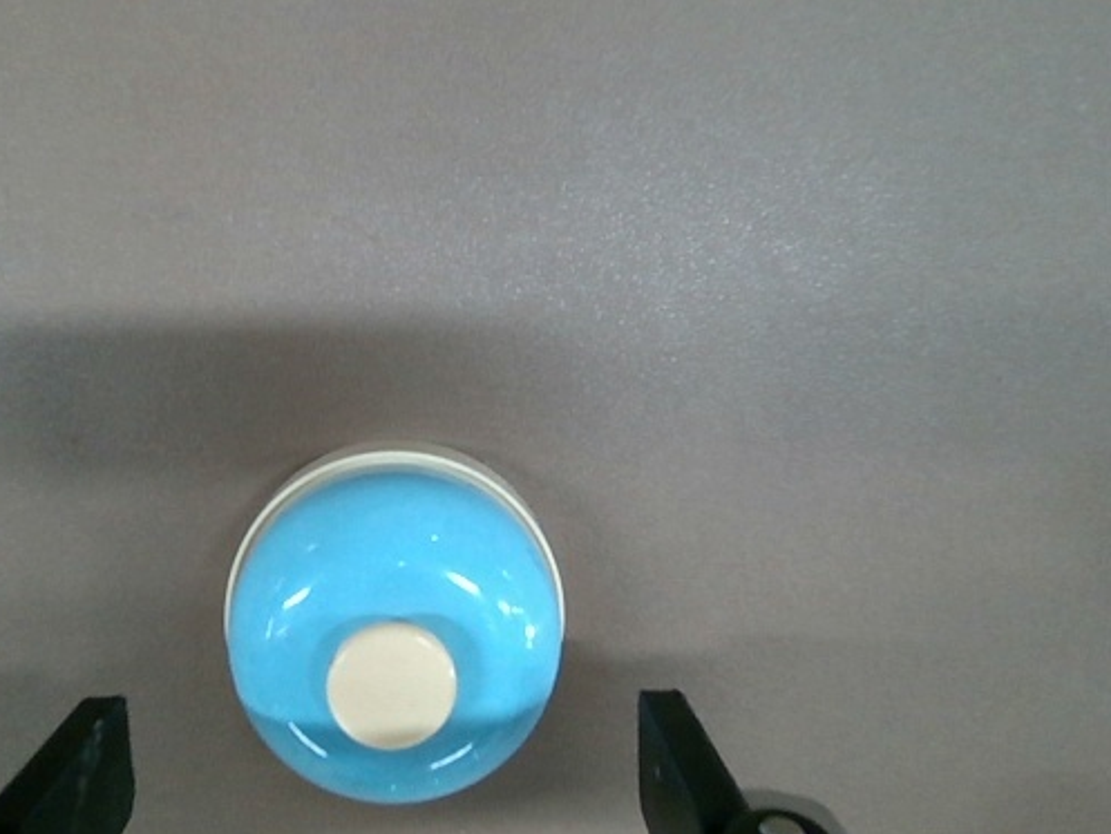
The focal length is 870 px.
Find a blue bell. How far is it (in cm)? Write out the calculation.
Position in the image: (396, 627)
Endpoints: (226, 623), (562, 623)
Size in pixels = 562 - 226 = 336 px
Real size ≈ 5.7 cm
Depth = focal length · real size / size in pixels = 870 · 5.7 / 336 = 14.8 cm
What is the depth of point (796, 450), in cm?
17.0
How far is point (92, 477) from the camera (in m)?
0.170
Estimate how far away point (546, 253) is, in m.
0.166
